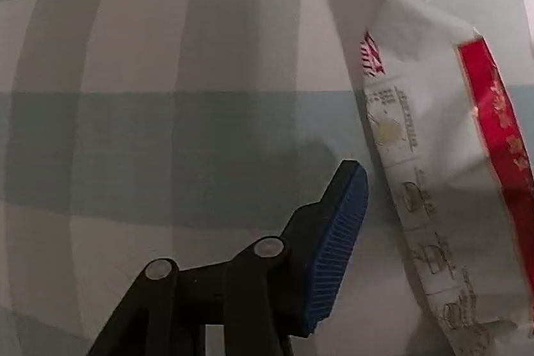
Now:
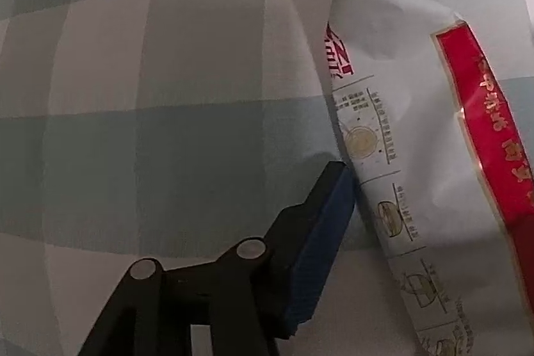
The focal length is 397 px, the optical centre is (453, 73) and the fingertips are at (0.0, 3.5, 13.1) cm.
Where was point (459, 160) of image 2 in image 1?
[471, 151]
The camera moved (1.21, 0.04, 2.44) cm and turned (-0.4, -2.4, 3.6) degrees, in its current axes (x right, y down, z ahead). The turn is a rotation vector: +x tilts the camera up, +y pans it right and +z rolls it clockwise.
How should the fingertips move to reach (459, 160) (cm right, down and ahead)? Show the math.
Same point in image 1: (471, 151)
Lens distortion: small
Corrected for the turn = (471, 151) rotated by (0.4, 2.4, -3.6) degrees = (492, 147)
Parallax in x = 492 − 459 = 33 px
Pixels from centre = 492 − 453 = 39 px
Depth = (focal length × move right − pixels from centre × move ahead) / parallax = (397 × 1.21 − 39 × 2.44) / 33 = (480.37 − 95.16) / 33 = 385.21 / 33 = 11.7 cm
Right of the camera = (x − centre x) × depth / focal length = (459 − 453) × 11.7 / 397 = 0.2 cm
Down from the camera = (y − centre y) × depth / focal length = (160 − 73) × 11.7 / 397 = 2.6 cm
Offset = (right, down, depth) − fingertips = (0.2, 2.6, 11.7) − (0.0, 3.5, 13.1) = (0.2, -0.9, -1.4) cm
Would the fingertips close on that exact spot? maybe
